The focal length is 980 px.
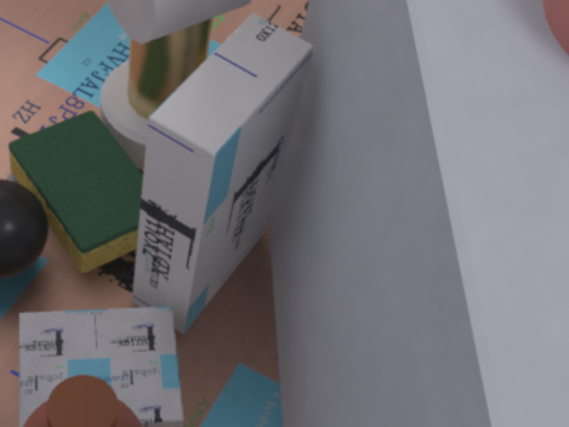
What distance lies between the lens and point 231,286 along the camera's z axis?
63.7 centimetres

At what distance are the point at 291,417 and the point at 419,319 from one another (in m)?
0.235

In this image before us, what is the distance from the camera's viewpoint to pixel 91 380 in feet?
1.390

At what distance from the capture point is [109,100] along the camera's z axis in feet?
2.186

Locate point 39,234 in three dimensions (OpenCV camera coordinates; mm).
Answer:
(-146, 13, 586)

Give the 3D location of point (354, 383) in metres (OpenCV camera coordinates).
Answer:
(0.030, 0.074, 0.424)

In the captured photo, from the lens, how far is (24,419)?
20.91 inches

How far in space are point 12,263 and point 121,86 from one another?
0.159 meters

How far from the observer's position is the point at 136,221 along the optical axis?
618mm

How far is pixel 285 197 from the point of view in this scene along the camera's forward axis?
61.3 cm

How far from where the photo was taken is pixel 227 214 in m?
0.550

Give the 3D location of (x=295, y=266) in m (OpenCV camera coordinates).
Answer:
(0.006, 0.031, 0.571)

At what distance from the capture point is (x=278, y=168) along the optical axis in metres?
0.603

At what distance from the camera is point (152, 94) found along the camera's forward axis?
2.103ft

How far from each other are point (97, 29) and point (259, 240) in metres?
0.222
